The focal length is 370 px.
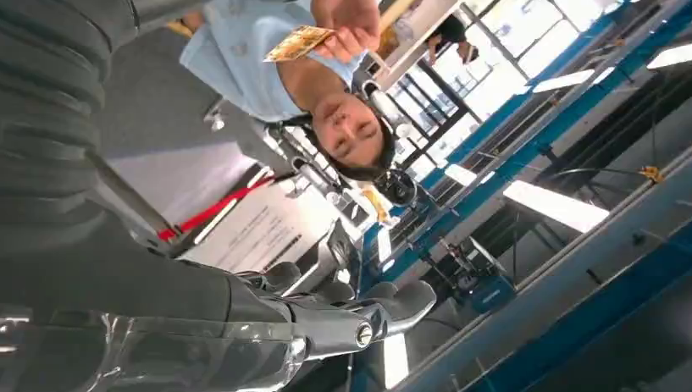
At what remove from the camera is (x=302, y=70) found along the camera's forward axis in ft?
2.878

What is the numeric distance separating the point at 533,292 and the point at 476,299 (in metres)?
0.398

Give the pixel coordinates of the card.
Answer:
[301,45]

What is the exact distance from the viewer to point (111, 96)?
87.89 inches

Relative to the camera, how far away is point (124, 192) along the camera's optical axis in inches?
77.74

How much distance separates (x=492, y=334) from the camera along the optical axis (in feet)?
7.566

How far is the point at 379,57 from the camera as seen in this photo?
2.895m

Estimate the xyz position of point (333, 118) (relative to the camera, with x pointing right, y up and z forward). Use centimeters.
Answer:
(-2.9, 17.8, 84.0)

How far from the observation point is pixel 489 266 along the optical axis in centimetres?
212.2

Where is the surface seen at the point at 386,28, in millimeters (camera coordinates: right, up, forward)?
(303, 1254, 2734)

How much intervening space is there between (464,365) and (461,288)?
1.955ft

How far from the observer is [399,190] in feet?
7.415

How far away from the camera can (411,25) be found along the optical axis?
2.776 metres

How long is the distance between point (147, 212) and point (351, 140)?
1592 millimetres
